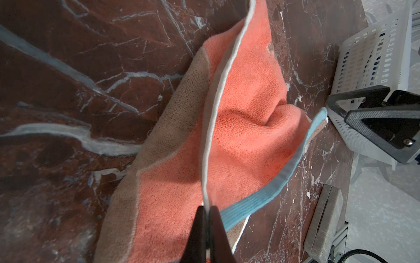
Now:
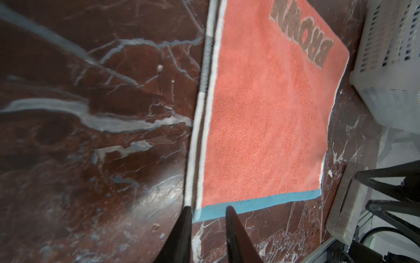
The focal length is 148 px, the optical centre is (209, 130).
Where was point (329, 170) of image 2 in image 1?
[308, 192]
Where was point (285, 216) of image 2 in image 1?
[267, 236]
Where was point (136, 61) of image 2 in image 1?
[139, 91]
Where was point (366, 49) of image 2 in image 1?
[338, 86]
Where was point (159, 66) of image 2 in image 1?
[160, 96]
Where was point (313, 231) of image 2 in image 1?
[292, 251]
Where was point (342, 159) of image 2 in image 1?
[319, 181]
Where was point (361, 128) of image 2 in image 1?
[335, 153]
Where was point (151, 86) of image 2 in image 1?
[151, 113]
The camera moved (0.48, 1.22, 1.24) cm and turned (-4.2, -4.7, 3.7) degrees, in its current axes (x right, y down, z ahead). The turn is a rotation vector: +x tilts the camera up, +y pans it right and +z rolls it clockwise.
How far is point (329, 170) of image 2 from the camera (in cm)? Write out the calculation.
In image 1: (308, 192)
Lens distortion: small, but non-square pixels can throw off triangulation
Depth by eye ~ 30.7 cm
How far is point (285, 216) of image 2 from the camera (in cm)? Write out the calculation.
In image 1: (267, 236)
Lens distortion: small, but non-square pixels can throw off triangulation
Depth by eye ~ 23.1 cm
